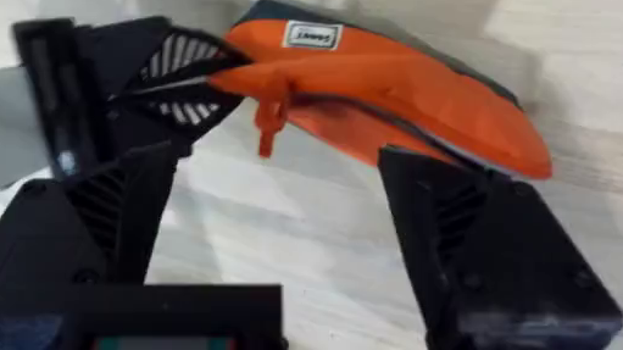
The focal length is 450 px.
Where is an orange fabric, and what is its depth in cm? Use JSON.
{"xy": [373, 71], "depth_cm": 25.4}
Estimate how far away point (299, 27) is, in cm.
30.2
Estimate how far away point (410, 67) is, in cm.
26.0
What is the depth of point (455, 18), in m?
0.31
